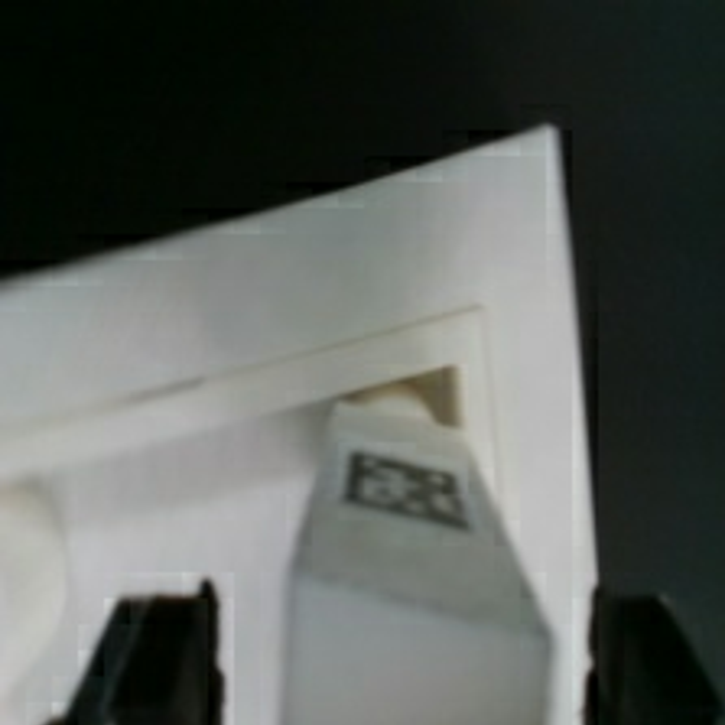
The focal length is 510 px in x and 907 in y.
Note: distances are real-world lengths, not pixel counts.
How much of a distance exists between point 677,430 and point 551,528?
0.05 m

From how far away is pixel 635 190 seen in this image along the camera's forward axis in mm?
144

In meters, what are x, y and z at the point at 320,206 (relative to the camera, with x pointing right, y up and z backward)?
(-0.010, 0.021, -0.121)

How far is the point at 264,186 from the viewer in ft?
0.49

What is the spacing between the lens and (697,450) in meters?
0.15

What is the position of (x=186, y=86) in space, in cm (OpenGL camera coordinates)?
(-5.1, 4.5, -15.0)

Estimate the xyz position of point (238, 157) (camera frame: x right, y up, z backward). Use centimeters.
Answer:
(-3.6, 3.4, -15.0)

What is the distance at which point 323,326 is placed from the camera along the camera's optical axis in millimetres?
123

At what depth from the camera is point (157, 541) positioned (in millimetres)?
155

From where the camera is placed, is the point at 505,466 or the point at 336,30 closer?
the point at 505,466

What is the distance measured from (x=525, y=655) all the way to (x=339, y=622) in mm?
22

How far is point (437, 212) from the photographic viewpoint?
0.393 feet

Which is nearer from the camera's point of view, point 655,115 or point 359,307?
point 359,307

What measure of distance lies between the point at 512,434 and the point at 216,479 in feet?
0.28

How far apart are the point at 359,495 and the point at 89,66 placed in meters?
0.12

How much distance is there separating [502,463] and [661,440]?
2.28 inches

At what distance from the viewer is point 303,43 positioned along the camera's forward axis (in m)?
0.15

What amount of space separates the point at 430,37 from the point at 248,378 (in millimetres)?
74

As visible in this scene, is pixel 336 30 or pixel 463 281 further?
pixel 336 30

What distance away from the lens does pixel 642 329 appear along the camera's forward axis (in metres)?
0.14

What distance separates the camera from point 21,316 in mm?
127
